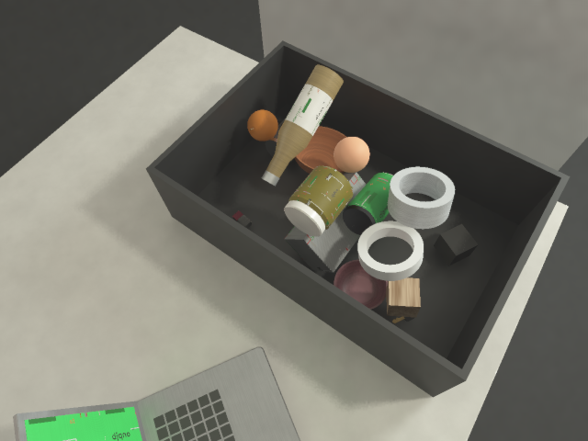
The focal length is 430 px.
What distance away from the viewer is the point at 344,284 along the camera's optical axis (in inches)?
32.07

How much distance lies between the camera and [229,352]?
0.77 metres

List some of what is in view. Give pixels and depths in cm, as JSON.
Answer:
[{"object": "block", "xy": [403, 298], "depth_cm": 71.8}, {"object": "can", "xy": [368, 204], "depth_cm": 74.9}, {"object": "ball", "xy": [351, 154], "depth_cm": 77.7}]

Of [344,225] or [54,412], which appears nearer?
[54,412]

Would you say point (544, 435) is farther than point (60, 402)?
Yes

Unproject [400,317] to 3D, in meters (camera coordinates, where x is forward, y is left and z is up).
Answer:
(0.787, -0.192, -0.176)

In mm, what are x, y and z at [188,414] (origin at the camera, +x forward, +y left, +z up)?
(708, 172, -317)

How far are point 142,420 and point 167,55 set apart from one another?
879mm

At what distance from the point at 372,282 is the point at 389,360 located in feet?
0.49

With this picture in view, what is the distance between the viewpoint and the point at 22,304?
0.82 meters

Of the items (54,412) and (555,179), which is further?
(555,179)

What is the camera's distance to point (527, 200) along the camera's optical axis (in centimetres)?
80.9

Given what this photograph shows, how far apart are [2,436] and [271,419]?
442 mm

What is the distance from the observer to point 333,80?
78.4cm

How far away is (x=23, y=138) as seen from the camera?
6.095 feet

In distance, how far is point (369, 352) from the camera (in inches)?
29.69

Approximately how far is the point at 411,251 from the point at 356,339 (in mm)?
216

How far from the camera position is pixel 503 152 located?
29.94 inches
